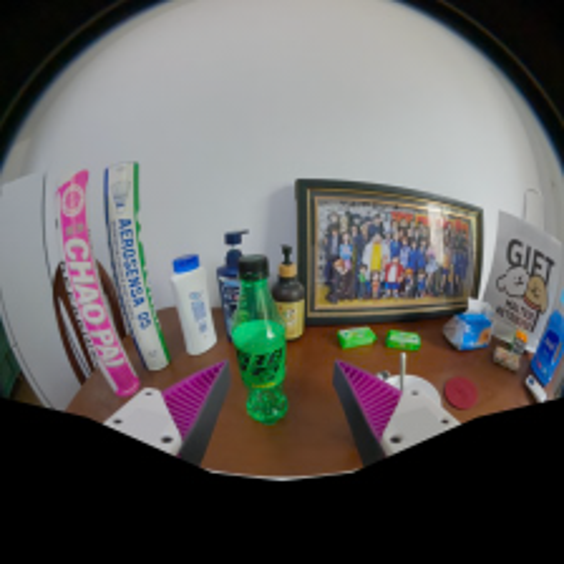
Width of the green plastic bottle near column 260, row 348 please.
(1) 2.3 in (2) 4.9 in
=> 1
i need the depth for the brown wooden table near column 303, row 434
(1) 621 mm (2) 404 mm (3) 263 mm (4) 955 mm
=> 3
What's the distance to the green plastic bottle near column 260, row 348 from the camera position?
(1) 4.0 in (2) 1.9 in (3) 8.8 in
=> 3
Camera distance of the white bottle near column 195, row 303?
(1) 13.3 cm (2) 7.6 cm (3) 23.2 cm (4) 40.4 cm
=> 4
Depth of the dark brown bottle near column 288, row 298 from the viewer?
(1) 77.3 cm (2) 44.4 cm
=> 2
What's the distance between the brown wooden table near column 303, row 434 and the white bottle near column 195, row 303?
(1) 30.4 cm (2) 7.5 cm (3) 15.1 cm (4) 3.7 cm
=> 1
